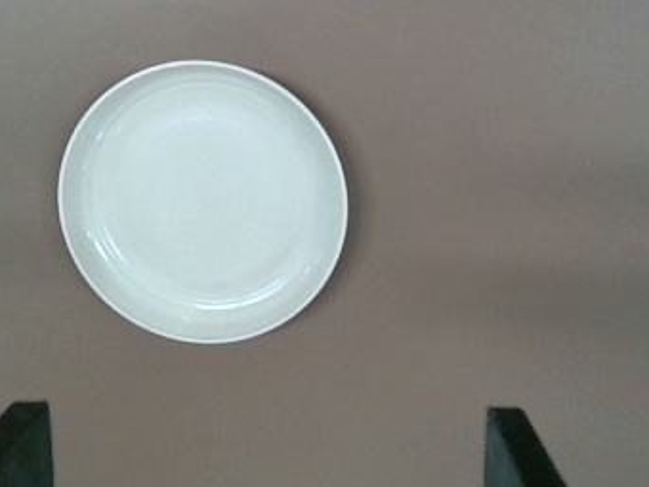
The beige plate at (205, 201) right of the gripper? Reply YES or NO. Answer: NO
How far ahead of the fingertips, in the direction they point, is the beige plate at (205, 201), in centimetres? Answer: It's 36.0 cm.
